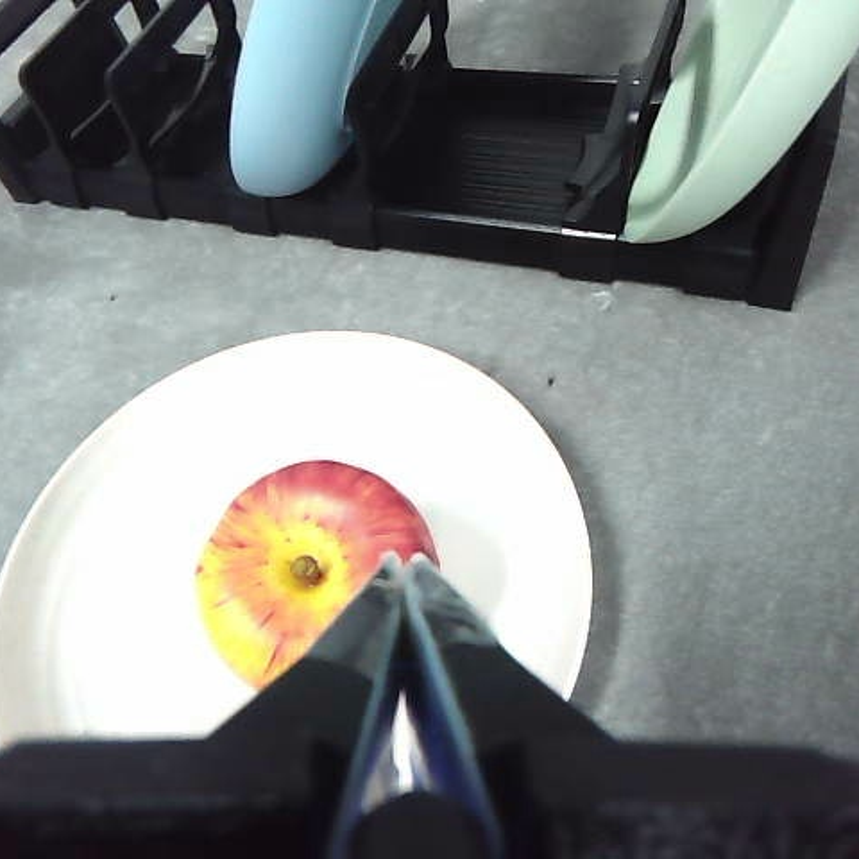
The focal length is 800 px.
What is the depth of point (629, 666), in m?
0.25
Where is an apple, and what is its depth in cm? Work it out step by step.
Pixel: (305, 535)
Endpoints: (204, 624), (393, 488)
Span in pixels = √((393 − 204)² + (624 − 488)²) = 233 px
Actual span ≈ 6.2 cm
Distance = focal length × actual span ÷ span in pixels = 800 × 6.2 ÷ 233 = 21.3 cm
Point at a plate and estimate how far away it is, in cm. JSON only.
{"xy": [97, 648], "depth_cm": 28.3}
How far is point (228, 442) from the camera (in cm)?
31.9
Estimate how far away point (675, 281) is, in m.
0.33
